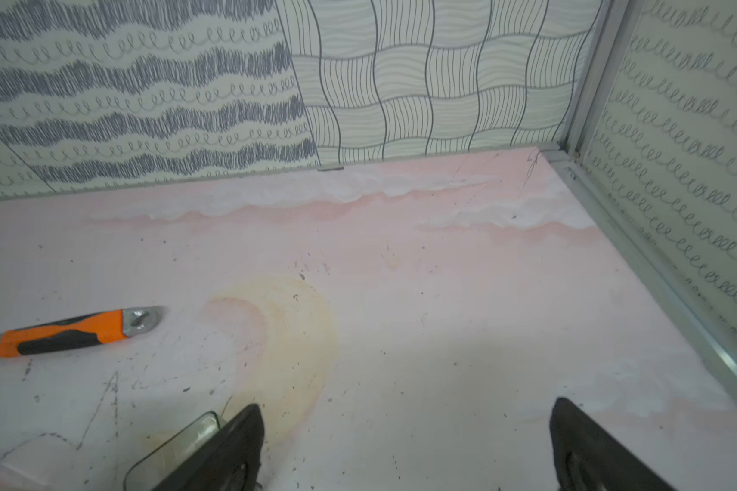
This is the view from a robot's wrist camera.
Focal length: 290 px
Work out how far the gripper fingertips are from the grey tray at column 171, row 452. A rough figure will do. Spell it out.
nineteen centimetres
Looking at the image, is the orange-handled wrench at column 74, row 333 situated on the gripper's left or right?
left
